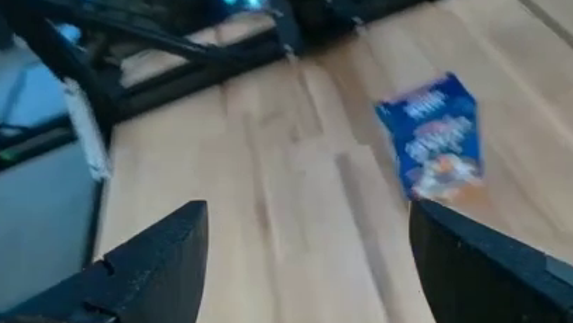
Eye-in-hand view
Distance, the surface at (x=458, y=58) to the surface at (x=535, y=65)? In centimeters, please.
8.6 cm
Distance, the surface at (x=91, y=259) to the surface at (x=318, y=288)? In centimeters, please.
29.8 cm
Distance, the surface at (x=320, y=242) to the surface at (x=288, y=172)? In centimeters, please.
10.7 cm
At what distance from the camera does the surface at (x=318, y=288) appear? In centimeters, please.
44.2 cm
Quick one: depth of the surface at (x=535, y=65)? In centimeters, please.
52.2 cm
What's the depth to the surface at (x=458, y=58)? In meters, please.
0.569 m
